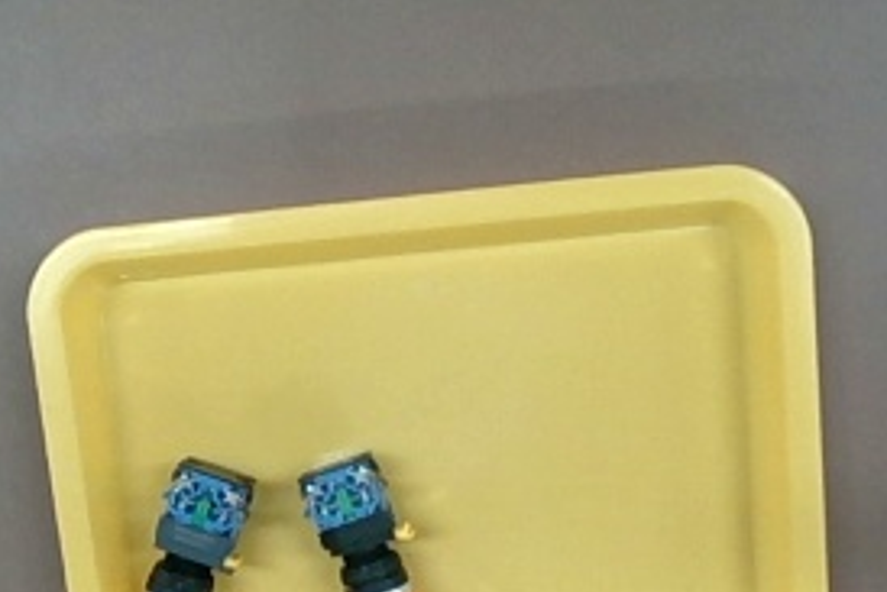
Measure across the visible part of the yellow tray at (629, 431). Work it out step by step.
Physical size ≈ 33.6 cm
Opposite edges: (61, 533), (824, 457)
Apparent size = √((824 - 61)² + (533 - 457)²) = 767 px
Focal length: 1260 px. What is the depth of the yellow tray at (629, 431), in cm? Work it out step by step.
Distance from the camera = focal length · physical size / apparent size = 1260 · 33.6 / 767 = 55.2 cm
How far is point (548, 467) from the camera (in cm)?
56.6
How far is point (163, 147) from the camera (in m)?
0.548
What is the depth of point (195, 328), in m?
0.559
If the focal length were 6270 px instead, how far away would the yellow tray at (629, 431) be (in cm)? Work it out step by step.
Distance from the camera = focal length · physical size / apparent size = 6270 · 33.6 / 767 = 274.7 cm
